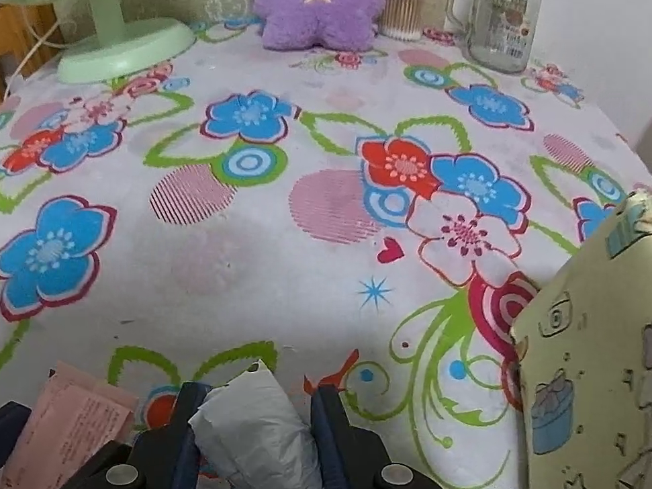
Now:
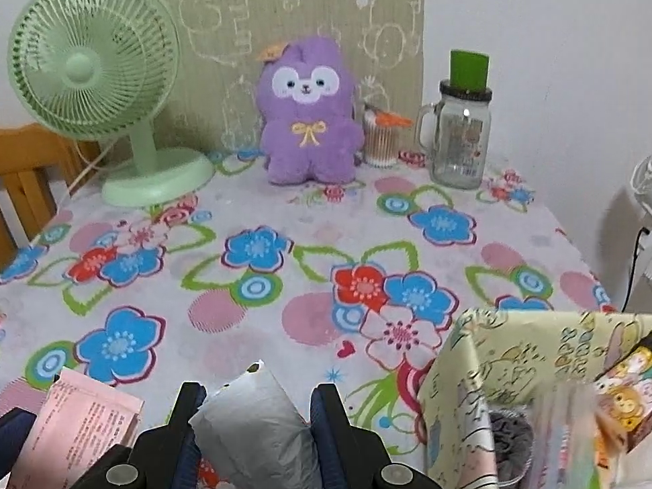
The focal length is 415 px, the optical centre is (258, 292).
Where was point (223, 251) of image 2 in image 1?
[204, 120]
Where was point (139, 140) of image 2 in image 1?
[102, 9]
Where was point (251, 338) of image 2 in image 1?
[242, 233]
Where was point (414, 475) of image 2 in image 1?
on the gripper
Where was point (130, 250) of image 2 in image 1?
[81, 127]
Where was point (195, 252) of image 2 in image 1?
[165, 122]
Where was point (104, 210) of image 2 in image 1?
[57, 89]
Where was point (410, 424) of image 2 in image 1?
[495, 374]
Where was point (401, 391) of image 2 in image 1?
[476, 319]
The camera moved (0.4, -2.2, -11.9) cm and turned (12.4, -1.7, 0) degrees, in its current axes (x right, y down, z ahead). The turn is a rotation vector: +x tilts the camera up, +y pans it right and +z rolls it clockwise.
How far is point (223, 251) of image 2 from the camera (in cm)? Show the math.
Same point in image 1: (204, 120)
Lens distortion: too large to triangulate
Depth by eye ≈ 44.3 cm
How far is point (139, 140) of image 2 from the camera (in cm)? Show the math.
Same point in image 1: (102, 9)
Lens distortion: too large to triangulate
Depth by eye ≈ 54.8 cm
